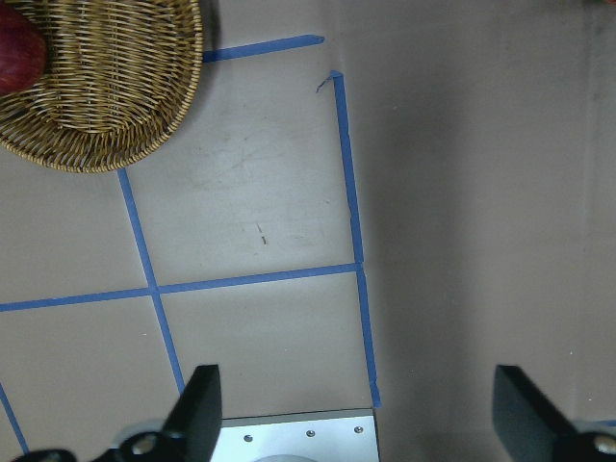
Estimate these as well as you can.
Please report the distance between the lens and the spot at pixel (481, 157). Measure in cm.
approx. 45.6 cm
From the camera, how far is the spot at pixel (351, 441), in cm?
approx. 56.9 cm
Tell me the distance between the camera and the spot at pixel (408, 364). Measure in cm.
approx. 54.5 cm
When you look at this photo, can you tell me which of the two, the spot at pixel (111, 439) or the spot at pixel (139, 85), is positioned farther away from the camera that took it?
the spot at pixel (111, 439)
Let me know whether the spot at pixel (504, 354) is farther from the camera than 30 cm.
yes
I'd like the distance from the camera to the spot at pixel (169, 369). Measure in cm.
approx. 56.3 cm
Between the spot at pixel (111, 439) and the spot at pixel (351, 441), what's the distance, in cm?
approx. 32.5 cm
